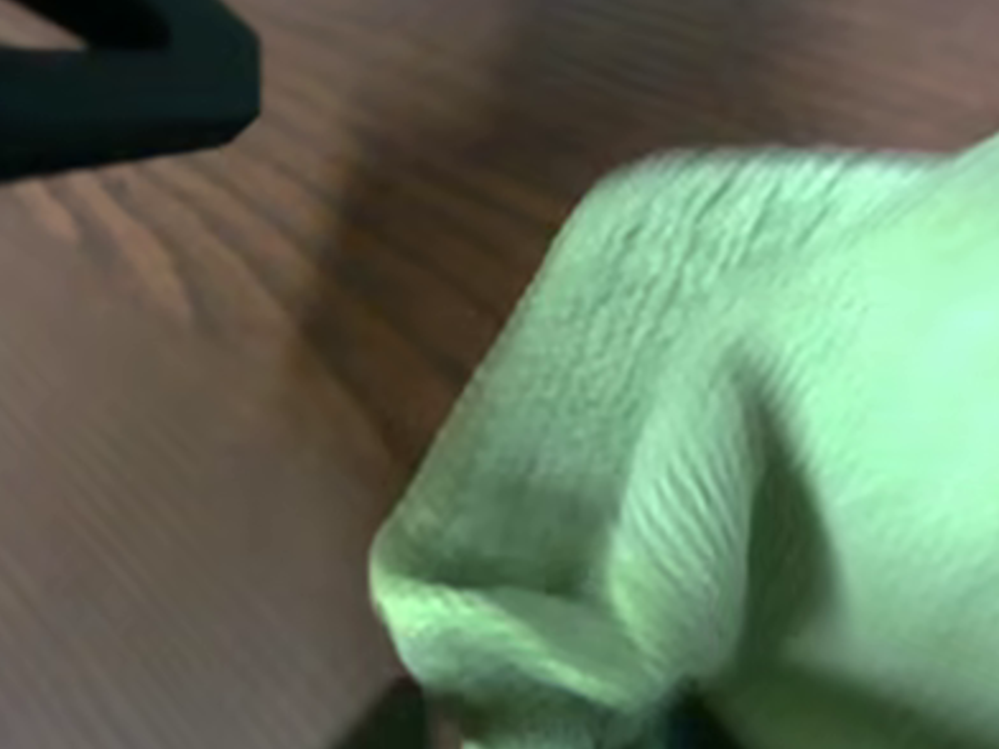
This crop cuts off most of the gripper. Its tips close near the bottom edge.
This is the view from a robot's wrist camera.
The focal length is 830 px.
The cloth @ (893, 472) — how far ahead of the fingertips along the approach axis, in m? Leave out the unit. 0.033
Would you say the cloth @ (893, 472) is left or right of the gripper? right
